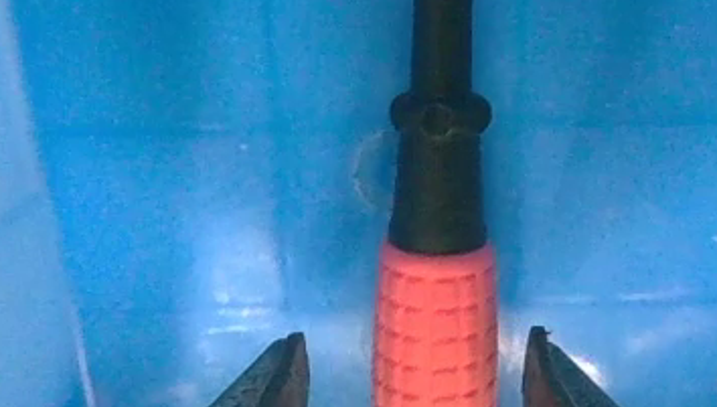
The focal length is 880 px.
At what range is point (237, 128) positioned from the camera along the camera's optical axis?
157 mm

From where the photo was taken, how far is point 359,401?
0.17m

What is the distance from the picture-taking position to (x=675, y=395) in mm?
168

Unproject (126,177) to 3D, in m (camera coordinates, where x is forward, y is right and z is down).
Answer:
(0.161, -0.041, -0.004)

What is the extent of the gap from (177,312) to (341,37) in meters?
0.06

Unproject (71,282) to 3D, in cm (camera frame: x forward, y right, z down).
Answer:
(16.9, -5.4, 1.5)

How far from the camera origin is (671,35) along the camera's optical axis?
5.76 inches

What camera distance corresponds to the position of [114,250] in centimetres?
16.6

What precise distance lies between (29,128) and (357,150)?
57mm

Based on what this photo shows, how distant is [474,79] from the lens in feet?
0.50

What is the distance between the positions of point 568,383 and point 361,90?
0.06 metres

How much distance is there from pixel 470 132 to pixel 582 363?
0.06 m

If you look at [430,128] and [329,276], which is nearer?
[430,128]

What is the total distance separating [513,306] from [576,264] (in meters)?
0.01

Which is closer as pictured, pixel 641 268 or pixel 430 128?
pixel 430 128

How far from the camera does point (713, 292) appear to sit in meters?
0.16

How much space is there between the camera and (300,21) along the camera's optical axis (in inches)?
5.90

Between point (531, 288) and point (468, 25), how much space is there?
52 millimetres

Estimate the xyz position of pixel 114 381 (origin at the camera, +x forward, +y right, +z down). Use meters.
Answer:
(0.175, -0.048, 0.036)

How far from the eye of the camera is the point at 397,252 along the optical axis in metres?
0.15
